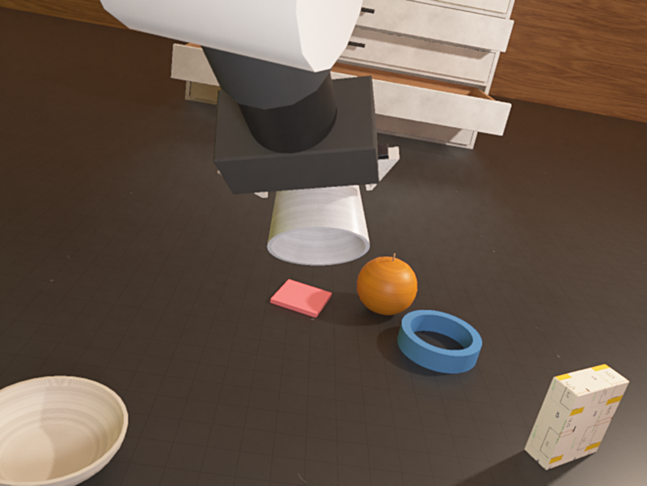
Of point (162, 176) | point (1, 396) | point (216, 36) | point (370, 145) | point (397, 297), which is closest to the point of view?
point (216, 36)

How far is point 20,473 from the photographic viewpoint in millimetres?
446

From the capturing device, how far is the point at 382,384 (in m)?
0.63

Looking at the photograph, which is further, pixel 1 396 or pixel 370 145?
pixel 1 396

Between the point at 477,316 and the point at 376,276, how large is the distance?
0.17 m

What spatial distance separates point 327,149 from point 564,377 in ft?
1.12

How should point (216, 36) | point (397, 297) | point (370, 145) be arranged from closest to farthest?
1. point (216, 36)
2. point (370, 145)
3. point (397, 297)

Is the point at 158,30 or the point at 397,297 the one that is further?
the point at 397,297

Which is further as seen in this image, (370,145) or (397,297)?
(397,297)

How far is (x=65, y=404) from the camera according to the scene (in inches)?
19.88

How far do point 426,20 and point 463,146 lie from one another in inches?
15.66

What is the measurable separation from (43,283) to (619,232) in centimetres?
111.9

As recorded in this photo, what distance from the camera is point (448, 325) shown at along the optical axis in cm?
74.0

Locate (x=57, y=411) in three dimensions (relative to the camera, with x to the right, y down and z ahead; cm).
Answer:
(-22.7, 14.3, 50.1)

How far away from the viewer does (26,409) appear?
0.49 meters

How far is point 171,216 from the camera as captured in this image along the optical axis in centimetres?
93.2

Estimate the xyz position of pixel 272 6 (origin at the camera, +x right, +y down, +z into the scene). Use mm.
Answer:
(-18, -84, 211)

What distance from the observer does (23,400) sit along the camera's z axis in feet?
1.62

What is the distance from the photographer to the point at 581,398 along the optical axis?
52.3cm

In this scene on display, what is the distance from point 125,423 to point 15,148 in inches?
31.83

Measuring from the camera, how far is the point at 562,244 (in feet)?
3.71

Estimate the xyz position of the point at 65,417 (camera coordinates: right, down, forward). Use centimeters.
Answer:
(-21.9, 14.8, 50.0)
